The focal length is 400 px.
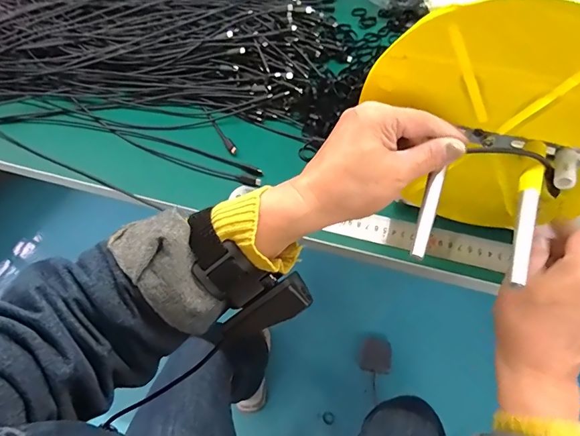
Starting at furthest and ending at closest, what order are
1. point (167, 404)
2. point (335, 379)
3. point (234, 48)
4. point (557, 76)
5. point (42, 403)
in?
1. point (335, 379)
2. point (234, 48)
3. point (167, 404)
4. point (557, 76)
5. point (42, 403)

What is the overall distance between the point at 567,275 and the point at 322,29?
1.948 feet

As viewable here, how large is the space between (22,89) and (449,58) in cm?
69.3

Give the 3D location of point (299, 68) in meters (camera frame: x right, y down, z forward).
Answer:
(0.016, -0.241, 0.640)

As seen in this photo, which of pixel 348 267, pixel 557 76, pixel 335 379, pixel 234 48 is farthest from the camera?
pixel 348 267

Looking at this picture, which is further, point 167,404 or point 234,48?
point 234,48

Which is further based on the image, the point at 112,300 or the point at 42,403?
the point at 112,300

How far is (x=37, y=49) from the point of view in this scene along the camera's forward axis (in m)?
0.699

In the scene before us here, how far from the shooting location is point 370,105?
9.96 inches

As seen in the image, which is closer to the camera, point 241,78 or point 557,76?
point 557,76

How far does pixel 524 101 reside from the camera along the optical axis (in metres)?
0.263

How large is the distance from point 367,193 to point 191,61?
1.644 feet

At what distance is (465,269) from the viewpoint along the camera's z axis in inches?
16.56

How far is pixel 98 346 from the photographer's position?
26.0 centimetres

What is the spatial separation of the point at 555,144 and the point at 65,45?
29.62 inches

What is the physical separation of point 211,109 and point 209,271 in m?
0.390

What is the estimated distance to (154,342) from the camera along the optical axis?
0.278 meters

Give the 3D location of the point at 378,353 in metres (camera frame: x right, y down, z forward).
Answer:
(0.253, 0.388, 1.145)

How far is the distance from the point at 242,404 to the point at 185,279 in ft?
2.937

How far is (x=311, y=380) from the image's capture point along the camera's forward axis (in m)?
1.129

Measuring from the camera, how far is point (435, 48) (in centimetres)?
25.9

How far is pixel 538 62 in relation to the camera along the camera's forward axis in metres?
0.243

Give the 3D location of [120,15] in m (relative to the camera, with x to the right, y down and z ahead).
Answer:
(-0.302, -0.362, 0.711)
